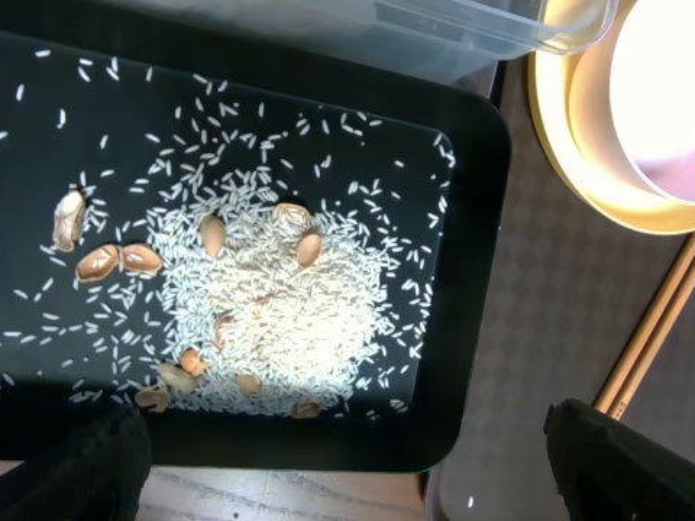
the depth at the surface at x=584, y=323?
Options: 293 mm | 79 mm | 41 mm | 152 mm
293 mm
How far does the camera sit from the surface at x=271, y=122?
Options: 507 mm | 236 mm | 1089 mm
236 mm
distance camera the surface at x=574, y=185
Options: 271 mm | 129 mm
271 mm
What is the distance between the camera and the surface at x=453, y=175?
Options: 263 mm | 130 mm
263 mm
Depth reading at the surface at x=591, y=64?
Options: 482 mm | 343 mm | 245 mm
245 mm
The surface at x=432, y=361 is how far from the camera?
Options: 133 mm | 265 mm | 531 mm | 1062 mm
265 mm
